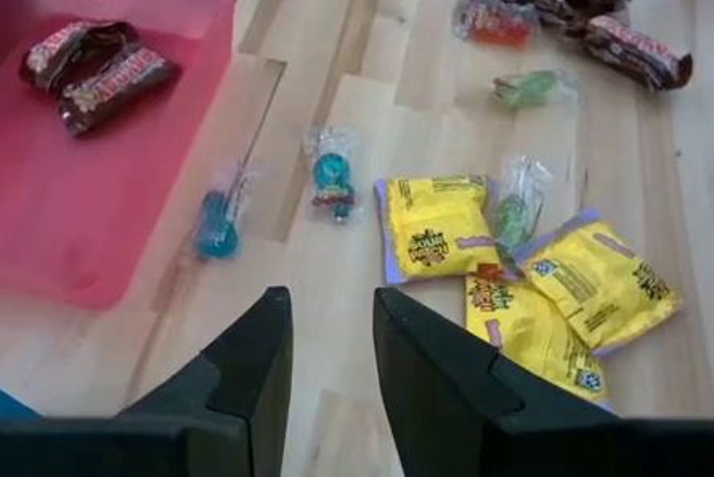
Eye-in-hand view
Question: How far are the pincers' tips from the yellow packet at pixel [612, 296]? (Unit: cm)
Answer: 25.4 cm

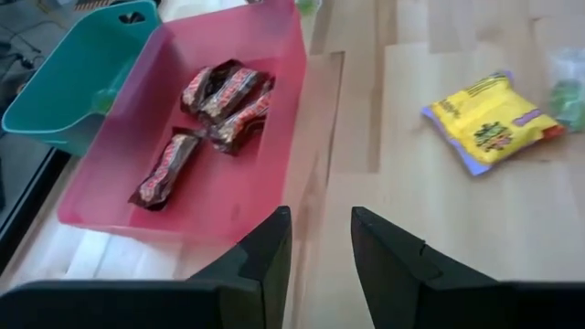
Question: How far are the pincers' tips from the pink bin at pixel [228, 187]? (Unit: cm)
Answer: 19.8 cm

